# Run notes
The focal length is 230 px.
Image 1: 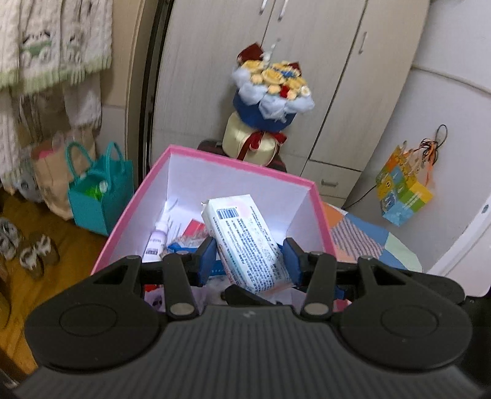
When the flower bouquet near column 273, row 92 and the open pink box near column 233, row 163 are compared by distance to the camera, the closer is the open pink box.
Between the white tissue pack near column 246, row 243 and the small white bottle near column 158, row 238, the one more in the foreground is the white tissue pack.
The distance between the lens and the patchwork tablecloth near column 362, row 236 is 43.8 cm.
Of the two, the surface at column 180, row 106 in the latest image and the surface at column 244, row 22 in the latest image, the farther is the surface at column 180, row 106 in the latest image.
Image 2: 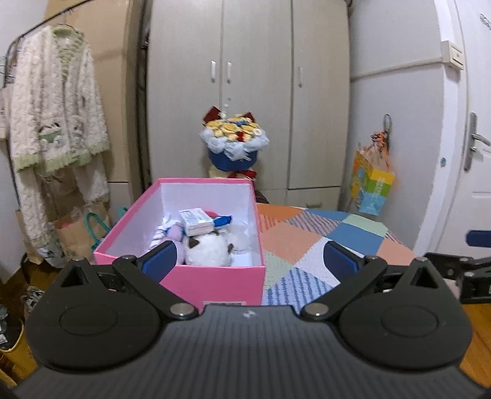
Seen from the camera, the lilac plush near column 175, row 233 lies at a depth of 32.9 cm.
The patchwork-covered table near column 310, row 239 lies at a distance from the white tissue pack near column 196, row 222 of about 25.7 cm.
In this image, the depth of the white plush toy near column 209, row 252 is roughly 32.6 cm.
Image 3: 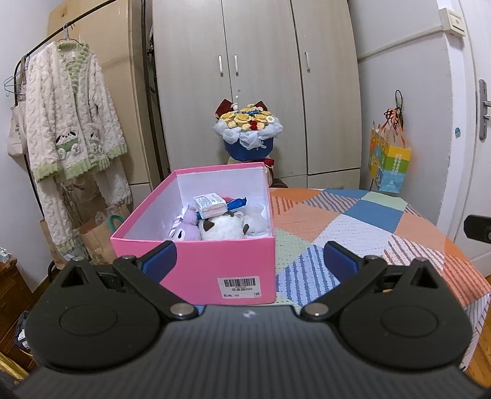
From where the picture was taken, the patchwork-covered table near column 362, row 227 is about 41.0 cm away.
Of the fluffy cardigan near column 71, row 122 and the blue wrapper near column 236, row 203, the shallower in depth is the blue wrapper.
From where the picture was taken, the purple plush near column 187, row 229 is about 34.0 cm away.
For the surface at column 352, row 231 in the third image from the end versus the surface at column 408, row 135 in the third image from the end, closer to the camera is the surface at column 352, row 231 in the third image from the end.
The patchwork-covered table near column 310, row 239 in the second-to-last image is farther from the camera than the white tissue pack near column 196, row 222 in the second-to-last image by 14.1 cm.
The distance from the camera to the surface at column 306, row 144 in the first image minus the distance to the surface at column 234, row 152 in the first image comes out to 23.1 cm.
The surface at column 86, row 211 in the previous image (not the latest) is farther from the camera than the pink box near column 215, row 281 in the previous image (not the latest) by 71.3 cm.
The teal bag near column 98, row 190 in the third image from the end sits 76.5 cm from the camera.
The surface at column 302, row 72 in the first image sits 78.5 cm from the camera.
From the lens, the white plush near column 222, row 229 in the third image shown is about 34.0 cm away.
